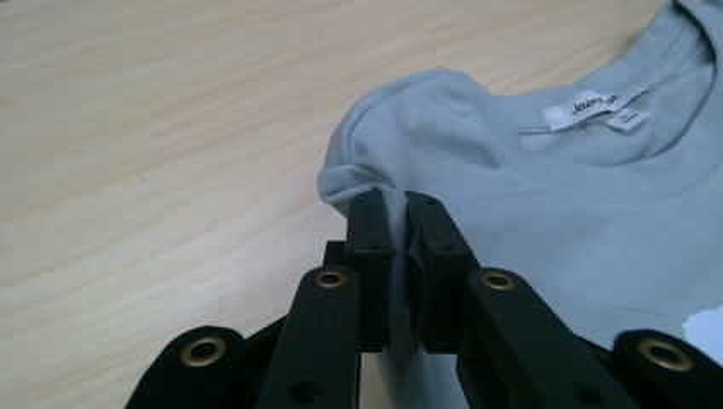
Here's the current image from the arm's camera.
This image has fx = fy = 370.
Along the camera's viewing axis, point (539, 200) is 163 mm out.
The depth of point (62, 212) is 177 mm.
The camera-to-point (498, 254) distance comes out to 153 mm.
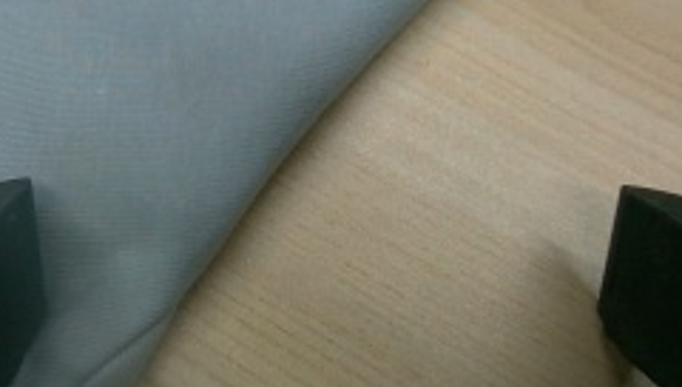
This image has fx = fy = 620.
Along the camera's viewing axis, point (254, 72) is 94 mm out.
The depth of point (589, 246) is 110 mm.
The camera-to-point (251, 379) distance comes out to 97 mm.
